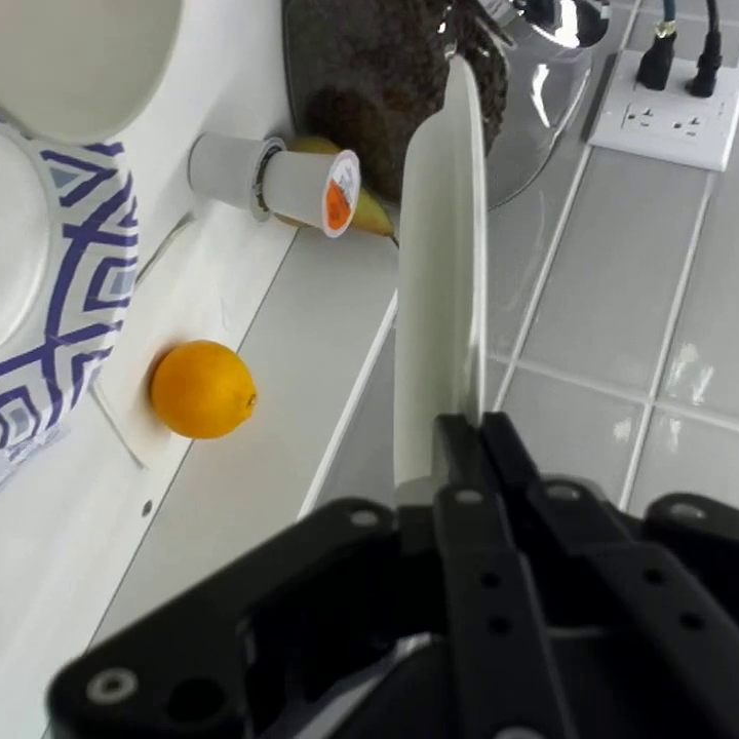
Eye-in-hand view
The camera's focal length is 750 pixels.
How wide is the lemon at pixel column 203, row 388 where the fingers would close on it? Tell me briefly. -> It's about 0.066 metres across.
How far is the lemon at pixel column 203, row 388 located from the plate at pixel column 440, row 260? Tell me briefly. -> That's roughly 0.334 metres.
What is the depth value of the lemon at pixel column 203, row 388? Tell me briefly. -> Roughly 0.479 metres.
